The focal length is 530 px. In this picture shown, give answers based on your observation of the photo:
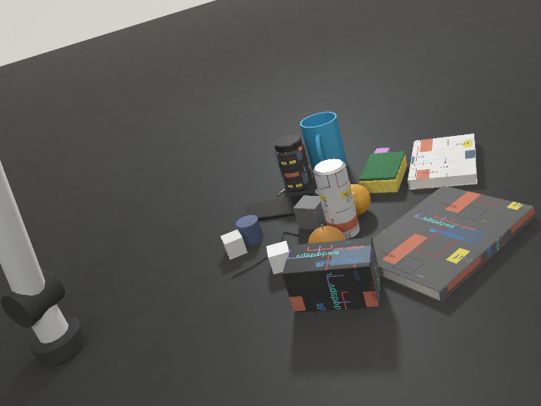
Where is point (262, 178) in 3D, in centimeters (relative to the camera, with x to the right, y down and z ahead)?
(-1.9, -5.5, 121.5)

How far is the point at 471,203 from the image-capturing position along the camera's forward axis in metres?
0.872

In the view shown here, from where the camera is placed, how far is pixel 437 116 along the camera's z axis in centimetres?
125.8

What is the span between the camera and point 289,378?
67.6 centimetres

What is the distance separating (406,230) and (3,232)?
23.37 inches

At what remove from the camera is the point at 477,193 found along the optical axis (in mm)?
893

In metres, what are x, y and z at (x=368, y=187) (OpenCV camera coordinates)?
(0.187, -0.029, 1.018)

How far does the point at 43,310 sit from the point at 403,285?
1.741ft

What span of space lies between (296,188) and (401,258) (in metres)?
0.355

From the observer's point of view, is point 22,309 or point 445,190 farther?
point 445,190

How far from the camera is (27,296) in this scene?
2.528 ft

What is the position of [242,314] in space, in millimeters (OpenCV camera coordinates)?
(-42, 169, 809)

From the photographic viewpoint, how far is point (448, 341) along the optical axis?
2.169 ft

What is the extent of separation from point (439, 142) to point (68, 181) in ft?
3.462

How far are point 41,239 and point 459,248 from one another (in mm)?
941

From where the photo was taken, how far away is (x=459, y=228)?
82.2cm

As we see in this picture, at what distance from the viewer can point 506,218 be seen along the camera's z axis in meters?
0.813

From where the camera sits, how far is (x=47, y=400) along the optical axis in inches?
29.79

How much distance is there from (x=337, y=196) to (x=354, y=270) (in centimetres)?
17.6
